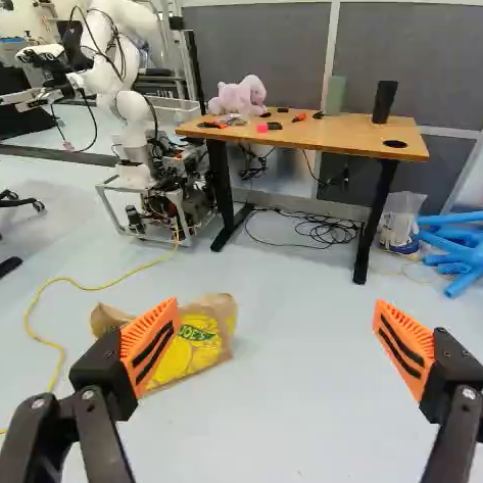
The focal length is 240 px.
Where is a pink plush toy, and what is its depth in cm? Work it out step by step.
Position in the image: (237, 97)
Opposite edges: (218, 95), (266, 95)
Span in the image = 266 - 218 = 48 px
Actual span ≈ 23.9 cm
Distance = focal length × actual span / span in the image = 240 × 23.9 / 48 = 119.5 cm
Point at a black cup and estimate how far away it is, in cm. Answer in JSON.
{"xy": [385, 101], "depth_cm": 109.7}
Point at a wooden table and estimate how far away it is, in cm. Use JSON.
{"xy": [348, 138], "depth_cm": 99.0}
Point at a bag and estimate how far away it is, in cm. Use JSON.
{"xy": [200, 340], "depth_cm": 89.5}
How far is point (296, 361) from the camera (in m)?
1.00
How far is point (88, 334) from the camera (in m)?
1.08
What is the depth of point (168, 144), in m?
1.36
